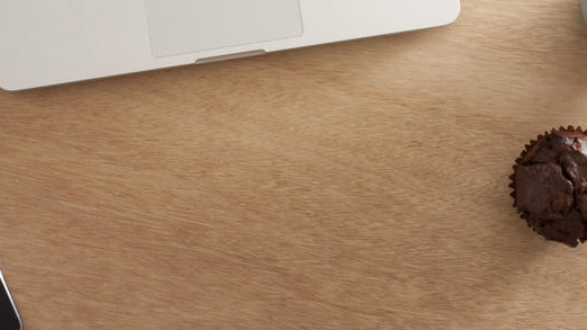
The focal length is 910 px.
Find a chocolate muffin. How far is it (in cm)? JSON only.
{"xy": [569, 185], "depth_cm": 57.8}
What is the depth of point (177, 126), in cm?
63.7
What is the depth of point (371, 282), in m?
0.63
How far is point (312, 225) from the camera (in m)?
0.63
